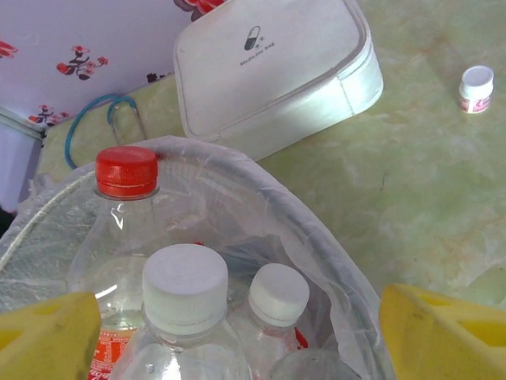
Coming at the red cap @ (127, 170) from the side nearest the gripper: is that from the left or right in the image?
Options: right | left
-> right
If the image is read out row by row starting from the top, is the red cap @ (127, 170) reached after the white-capped bottle @ (187, 341)?
Options: no | yes
-> no
